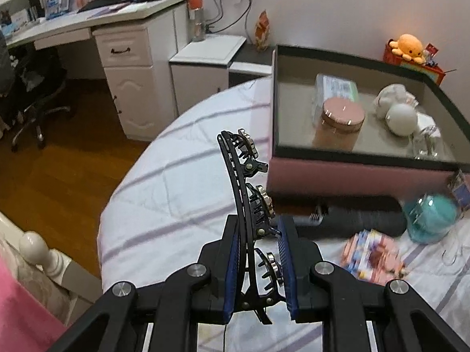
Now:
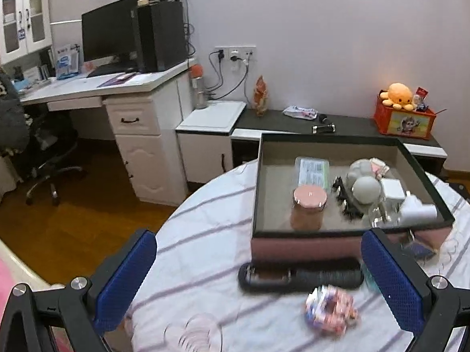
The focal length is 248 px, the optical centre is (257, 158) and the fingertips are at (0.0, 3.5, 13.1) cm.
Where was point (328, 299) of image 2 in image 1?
[373, 249]
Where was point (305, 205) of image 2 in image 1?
[338, 120]
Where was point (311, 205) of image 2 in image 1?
[346, 121]
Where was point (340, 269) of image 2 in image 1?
[380, 210]
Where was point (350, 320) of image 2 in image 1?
[399, 278]
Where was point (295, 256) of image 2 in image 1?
[326, 187]
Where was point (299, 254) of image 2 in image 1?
[331, 184]
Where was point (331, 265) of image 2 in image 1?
[367, 203]
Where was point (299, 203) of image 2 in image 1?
[330, 117]
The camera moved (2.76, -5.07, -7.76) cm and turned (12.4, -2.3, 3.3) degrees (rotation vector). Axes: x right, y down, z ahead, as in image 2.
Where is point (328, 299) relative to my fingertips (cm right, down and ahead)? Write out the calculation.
In image 1: (373, 249)
Lens distortion: noticeable, but triangulation still works here
With the camera's turn undone = (373, 249) rotated by (-12.4, 2.3, -3.3) degrees = (407, 311)
Shift in x = 407 - 328 = 79 px
Pixels from centre = 407 - 257 = 150 px
Depth = (focal length * move right - pixels from centre * move ahead) / shift = (248 * 2.76 - 150 * (-7.76)) / 79 = (684.48 - (-1164)) / 79 = 1848.48 / 79 = 23.4 cm
Right of the camera: about 7.9 cm
Down from the camera: about 15.6 cm
Offset = (right, down, depth) - fingertips = (7.9, 15.6, 23.4) - (0.0, 3.5, 13.1) = (7.9, 12.1, 10.3) cm
Between the fingers? no
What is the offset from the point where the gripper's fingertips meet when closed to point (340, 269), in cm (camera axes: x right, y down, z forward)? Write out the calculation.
In image 1: (380, 210)
Lens distortion: noticeable, but triangulation still works here
With the camera's turn undone = (380, 210) rotated by (-12.4, 2.3, -3.3) degrees = (407, 263)
Shift in x = 407 - 340 = 67 px
Pixels from centre = 407 - 257 = 150 px
Depth = (focal length * move right - pixels from centre * move ahead) / shift = (248 * 2.76 - 150 * (-7.76)) / 67 = (684.48 - (-1164)) / 67 = 1848.48 / 67 = 27.6 cm
Right of the camera: about 10.4 cm
Down from the camera: about 14.0 cm
Offset = (right, down, depth) - fingertips = (10.4, 14.0, 27.6) - (0.0, 3.5, 13.1) = (10.4, 10.5, 14.5) cm
Between the fingers? no
